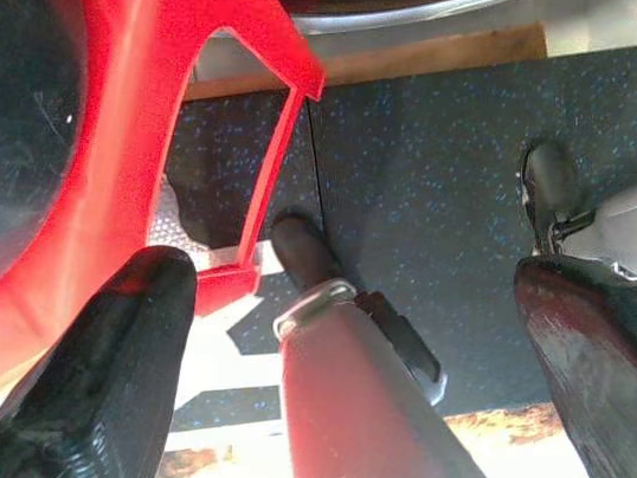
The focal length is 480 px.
- the dark speckled floor mat at column 438, row 169 z distance from camera: 26 inches.
- the spot at pixel column 105, row 44 z distance from camera: 8 inches.
- the spot at pixel column 60, row 57 z distance from camera: 6 inches.
- the spot at pixel column 400, row 143 z distance from camera: 25 inches.
- the spot at pixel column 481, row 228 z distance from camera: 26 inches.
- the spot at pixel column 220, row 323 z distance from camera: 27 inches.
